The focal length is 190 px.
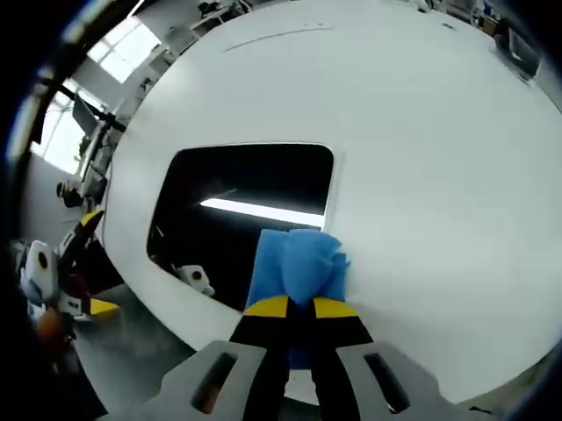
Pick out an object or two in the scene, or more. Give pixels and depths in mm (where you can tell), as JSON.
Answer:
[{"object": "mirror", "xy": [246, 206]}, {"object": "cloth", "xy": [294, 263], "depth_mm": 106}]

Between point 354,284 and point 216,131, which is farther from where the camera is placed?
point 216,131

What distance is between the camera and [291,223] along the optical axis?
0.148m

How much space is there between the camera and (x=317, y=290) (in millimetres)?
104

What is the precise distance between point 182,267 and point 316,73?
0.293 meters

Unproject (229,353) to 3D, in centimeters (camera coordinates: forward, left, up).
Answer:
(5.3, 2.4, -5.3)

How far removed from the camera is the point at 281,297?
0.102m

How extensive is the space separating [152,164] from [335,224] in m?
0.324

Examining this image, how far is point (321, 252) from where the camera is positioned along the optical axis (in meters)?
0.109

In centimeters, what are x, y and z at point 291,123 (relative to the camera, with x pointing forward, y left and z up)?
(18.0, 0.1, 9.6)

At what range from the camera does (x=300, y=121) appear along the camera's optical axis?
6.97 inches

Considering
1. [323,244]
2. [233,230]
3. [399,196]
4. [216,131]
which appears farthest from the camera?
[216,131]

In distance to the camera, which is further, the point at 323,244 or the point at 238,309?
the point at 238,309

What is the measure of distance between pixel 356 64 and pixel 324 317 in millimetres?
286

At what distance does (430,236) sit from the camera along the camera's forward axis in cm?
11.7

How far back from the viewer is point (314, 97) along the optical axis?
181 mm

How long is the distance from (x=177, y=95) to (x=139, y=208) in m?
0.288

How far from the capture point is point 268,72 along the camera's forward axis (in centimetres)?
22.3
